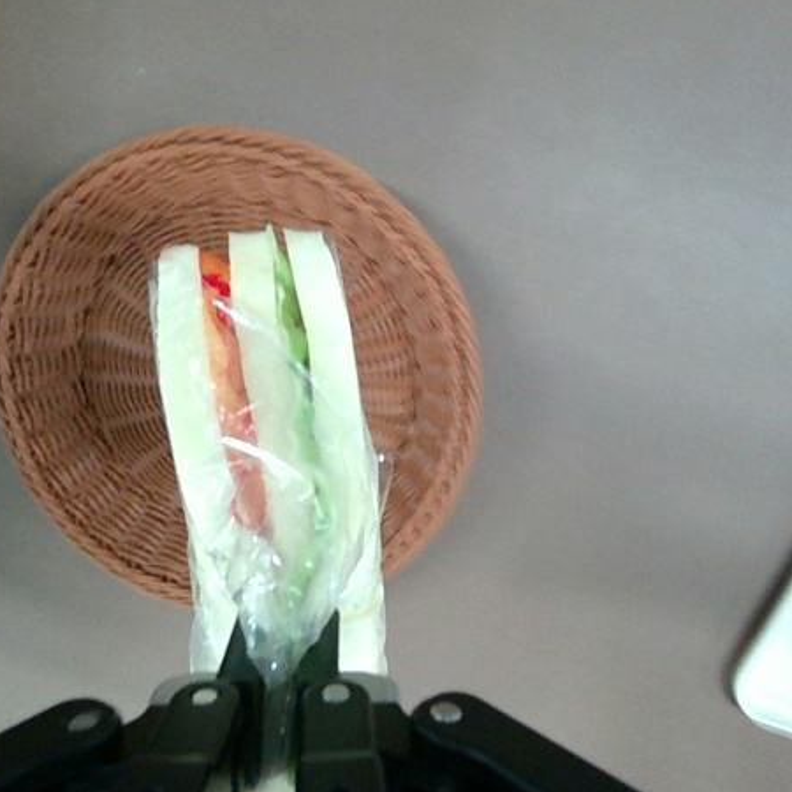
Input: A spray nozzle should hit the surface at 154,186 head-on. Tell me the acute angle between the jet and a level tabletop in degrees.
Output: 30°
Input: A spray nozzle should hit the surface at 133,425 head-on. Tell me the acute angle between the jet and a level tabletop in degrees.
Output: 84°
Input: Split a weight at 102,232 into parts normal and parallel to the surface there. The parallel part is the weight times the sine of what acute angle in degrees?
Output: 63°
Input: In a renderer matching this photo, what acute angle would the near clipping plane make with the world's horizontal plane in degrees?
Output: 15°
